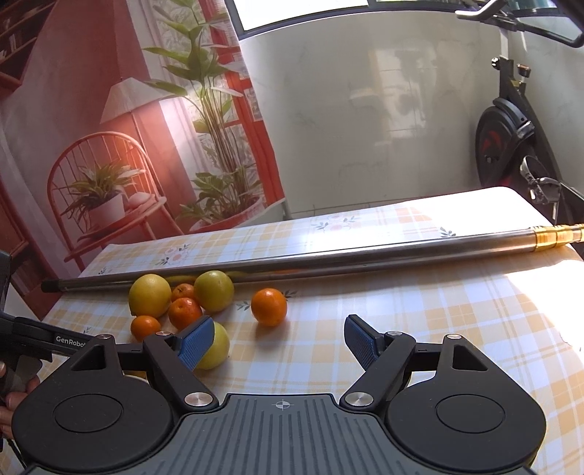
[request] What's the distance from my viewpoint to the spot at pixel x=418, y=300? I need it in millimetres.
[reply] 238 mm
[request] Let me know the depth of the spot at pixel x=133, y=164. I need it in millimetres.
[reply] 830 mm
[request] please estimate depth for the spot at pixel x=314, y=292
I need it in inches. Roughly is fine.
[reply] 12 in
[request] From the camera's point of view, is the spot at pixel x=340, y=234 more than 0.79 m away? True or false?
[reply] False
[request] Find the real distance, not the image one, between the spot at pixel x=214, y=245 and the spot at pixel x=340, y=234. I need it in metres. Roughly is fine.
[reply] 0.21 m
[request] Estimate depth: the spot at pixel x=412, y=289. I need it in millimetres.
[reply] 250 mm
